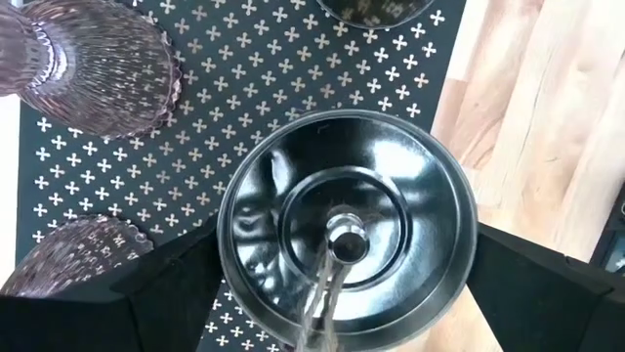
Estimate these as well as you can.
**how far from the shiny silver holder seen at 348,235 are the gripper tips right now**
2.3 cm

